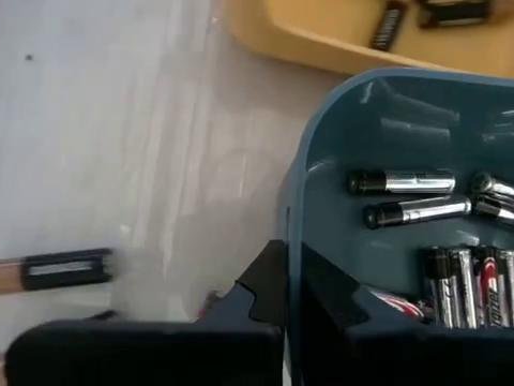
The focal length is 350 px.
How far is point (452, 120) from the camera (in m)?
0.116
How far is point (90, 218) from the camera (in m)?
0.145
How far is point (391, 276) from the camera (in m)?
0.141
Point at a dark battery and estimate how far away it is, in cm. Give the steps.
Location: (419, 210)
Endpoints: (364, 218), (470, 202)
Apparent size = √((470 - 364)² + (218 - 202)²) = 107 px
True size ≈ 4.5 cm
Distance from the camera = focal length × true size / apparent size = 350 × 4.5 / 107 = 14.7 cm
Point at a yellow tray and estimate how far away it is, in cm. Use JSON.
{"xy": [333, 23], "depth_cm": 15.3}
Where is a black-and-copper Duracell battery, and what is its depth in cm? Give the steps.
Location: (48, 271)
Endpoints: (43, 254), (47, 288)
Apparent size = √((47 - 43)² + (288 - 254)²) = 34 px
True size ≈ 1.3 cm
Distance from the camera = focal length × true size / apparent size = 350 × 1.3 / 34 = 13.4 cm
